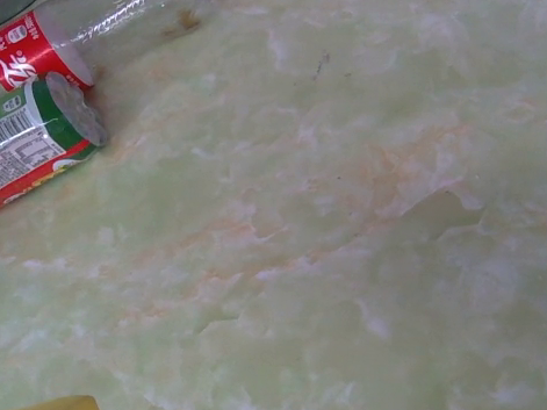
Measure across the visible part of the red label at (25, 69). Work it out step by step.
Actual span ≈ 4.5 cm
Edges: (4, 87), (53, 49)
Span in pixels = √((53 - 4)² + (87 - 49)²) = 62 px
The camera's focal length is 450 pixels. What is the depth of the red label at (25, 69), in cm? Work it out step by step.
Distance from the camera = focal length × actual span / span in pixels = 450 × 4.5 / 62 = 32.7 cm
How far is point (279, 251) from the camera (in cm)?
28.8
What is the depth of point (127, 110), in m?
0.352
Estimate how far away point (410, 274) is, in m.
0.266
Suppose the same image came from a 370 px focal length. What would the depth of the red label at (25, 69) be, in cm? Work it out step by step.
Distance from the camera = focal length × actual span / span in pixels = 370 × 4.5 / 62 = 26.9 cm
